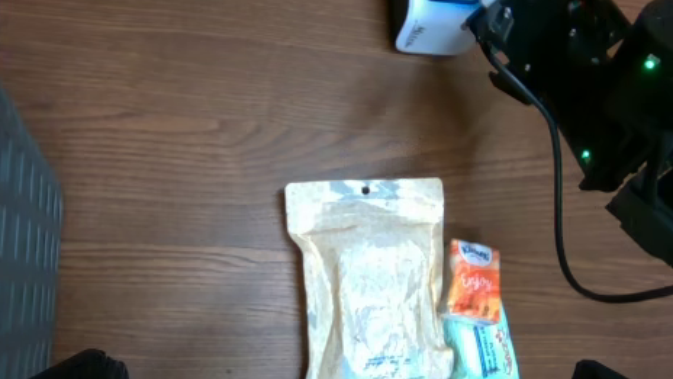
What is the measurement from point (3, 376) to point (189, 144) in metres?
0.252

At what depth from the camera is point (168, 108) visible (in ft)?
1.477

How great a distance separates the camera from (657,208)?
0.302 m

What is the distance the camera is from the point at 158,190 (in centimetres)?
43.1

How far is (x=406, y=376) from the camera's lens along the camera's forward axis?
41.6cm

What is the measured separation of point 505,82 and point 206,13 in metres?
0.297

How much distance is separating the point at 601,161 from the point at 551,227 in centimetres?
21.3

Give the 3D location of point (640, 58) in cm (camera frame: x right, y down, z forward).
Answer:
(18.4, -7.9, 28.4)

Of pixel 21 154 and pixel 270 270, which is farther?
pixel 270 270

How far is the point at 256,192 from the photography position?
453mm

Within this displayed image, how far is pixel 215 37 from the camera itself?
0.478m

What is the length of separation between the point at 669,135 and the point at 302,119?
0.310m

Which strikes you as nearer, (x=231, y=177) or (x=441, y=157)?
(x=231, y=177)

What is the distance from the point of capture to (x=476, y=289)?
435 millimetres

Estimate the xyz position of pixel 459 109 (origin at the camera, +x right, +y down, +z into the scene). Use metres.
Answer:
(0.138, -0.089, 0.532)

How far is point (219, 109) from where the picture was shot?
462mm

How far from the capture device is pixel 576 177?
1.817ft

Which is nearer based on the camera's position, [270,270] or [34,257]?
[34,257]

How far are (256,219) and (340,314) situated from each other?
0.389 ft

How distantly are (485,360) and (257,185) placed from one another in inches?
10.88

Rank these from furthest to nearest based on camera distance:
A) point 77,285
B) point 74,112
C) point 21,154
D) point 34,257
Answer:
point 74,112, point 77,285, point 34,257, point 21,154

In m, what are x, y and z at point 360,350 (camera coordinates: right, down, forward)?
(0.021, 0.144, 0.413)

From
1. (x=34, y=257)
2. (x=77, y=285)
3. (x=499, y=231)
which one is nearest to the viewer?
(x=34, y=257)
